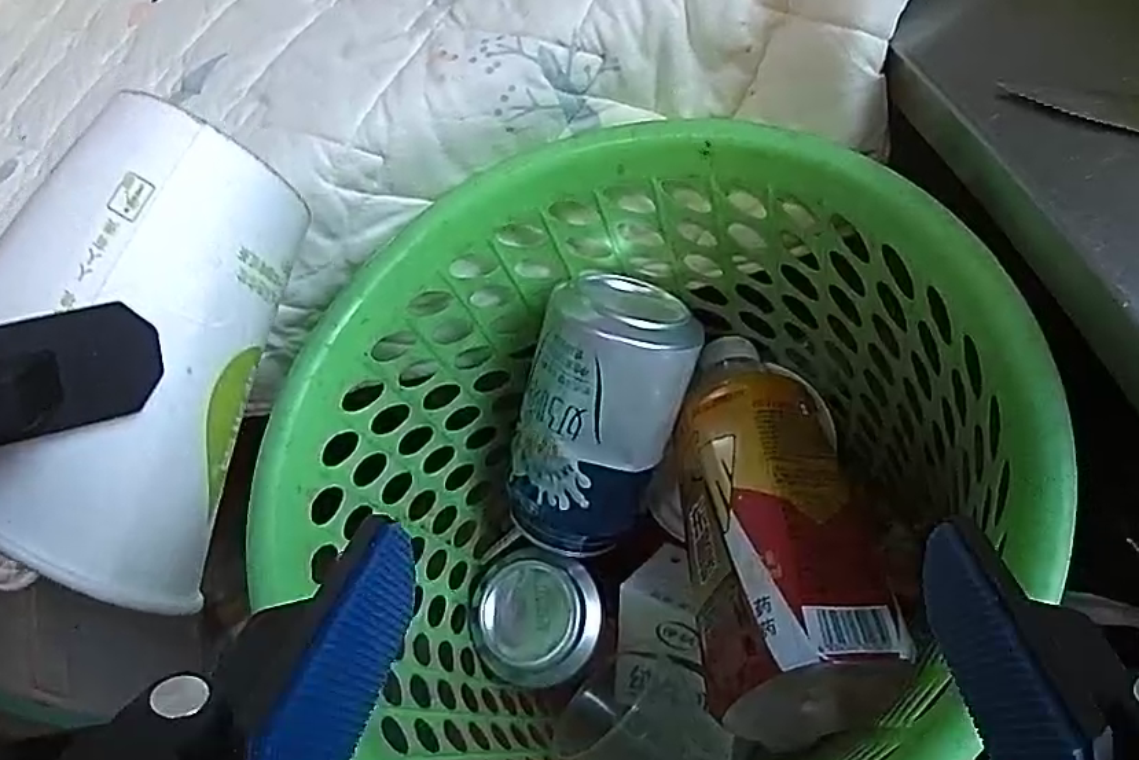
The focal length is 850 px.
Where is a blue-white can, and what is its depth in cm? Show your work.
Location: (614, 356)
Endpoints: (527, 391), (670, 439)
Span in pixels = √((670 − 527)² + (439 − 391)²) = 151 px
Physical span ≈ 6.1 cm
Depth = focal length × physical span ÷ span in pixels = 850 × 6.1 ÷ 151 = 34.3 cm
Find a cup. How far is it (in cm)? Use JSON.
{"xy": [165, 220], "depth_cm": 12.7}
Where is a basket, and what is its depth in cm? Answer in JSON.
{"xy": [805, 250], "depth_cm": 33.4}
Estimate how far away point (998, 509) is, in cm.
25.0
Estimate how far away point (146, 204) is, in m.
0.126
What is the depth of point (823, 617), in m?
0.260
